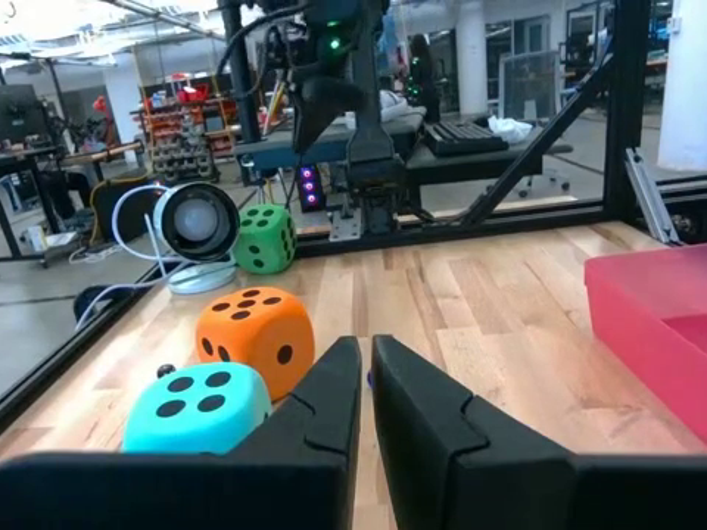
Tell me the distance from the viewpoint to point (617, 382).
a: 383 mm
b: 118 mm
c: 259 mm
d: 175 mm

a

What's the depth of point (140, 25) in this frame?
a: 19878 mm
b: 7253 mm
c: 12007 mm
d: 4381 mm

d

So how far away from us is point (50, 39) in this picture?
a: 1974 mm
b: 4323 mm
c: 9467 mm

b

Point (663, 371) and point (28, 130): which one is nearer to the camera?
a: point (28, 130)
b: point (663, 371)

b

What's the z-distance of point (193, 493) from the camera?
a: 20 mm
b: 61 mm
c: 35 mm
d: 11 mm

c

I'm wondering how far point (617, 382) is from point (663, 371).
a: 52 mm
b: 100 mm

a

From where this photo was taken, how far away is point (584, 368)?
a: 104 mm
b: 205 mm
c: 52 mm
d: 405 mm

d

dist point (140, 25) to point (50, 39)?
a: 866 mm
b: 305 mm
c: 514 mm
d: 1459 mm

a

